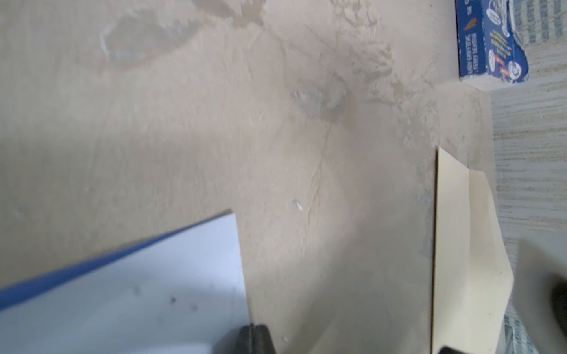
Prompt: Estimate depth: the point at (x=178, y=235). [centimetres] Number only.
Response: 8.2

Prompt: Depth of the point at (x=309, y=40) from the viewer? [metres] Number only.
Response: 0.129

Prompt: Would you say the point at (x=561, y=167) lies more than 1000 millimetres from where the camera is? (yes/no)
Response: no

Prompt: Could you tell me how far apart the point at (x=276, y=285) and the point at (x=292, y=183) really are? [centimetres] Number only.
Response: 4.1

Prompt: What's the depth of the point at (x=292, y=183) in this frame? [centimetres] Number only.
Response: 12.0

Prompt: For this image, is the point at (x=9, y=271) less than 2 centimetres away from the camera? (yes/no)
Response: no

